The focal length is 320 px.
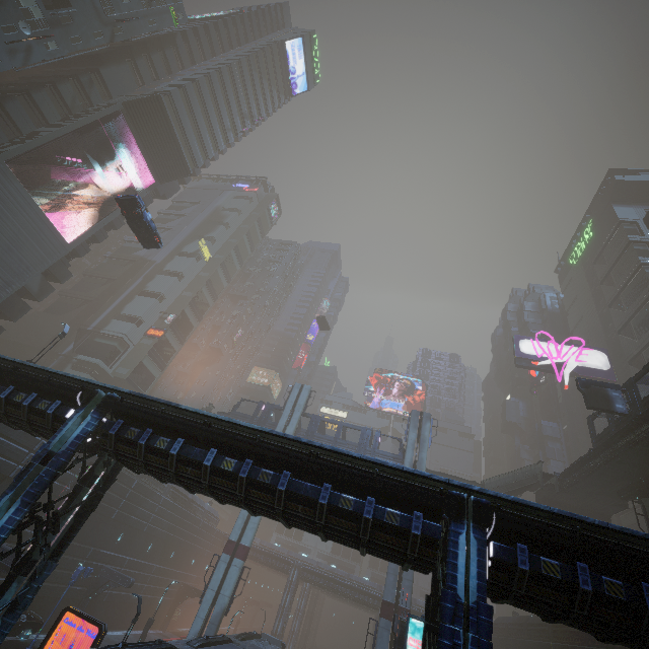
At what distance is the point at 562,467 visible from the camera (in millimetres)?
58781

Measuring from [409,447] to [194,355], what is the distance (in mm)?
56523

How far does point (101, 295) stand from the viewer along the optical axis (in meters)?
59.0

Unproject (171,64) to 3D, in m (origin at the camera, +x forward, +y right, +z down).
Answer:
(45.38, -21.34, -36.37)

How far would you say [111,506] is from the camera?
100 feet

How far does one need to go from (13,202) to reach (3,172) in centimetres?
235

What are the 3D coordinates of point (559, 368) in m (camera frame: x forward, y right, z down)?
(51.75, 37.44, 7.03)

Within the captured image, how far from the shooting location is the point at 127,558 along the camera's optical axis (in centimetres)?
3331

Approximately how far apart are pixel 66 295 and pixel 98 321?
12.7 meters

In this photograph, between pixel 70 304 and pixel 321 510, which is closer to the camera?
pixel 321 510

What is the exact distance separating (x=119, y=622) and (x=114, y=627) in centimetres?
59

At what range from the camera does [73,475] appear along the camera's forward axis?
26.2 meters

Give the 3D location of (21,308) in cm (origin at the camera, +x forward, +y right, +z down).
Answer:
(3303, -3081, -160)

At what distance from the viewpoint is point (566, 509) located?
32500 millimetres

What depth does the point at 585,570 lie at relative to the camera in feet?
26.1

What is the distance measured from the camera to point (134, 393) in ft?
39.4

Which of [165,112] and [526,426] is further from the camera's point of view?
[526,426]

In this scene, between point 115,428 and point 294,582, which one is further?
point 294,582

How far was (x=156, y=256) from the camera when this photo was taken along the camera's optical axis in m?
66.2

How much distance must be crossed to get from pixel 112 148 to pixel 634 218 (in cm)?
8825

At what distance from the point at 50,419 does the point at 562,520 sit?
17.5 meters

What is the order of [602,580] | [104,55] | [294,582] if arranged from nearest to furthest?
[602,580], [104,55], [294,582]

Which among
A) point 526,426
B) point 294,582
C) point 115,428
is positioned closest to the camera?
point 115,428
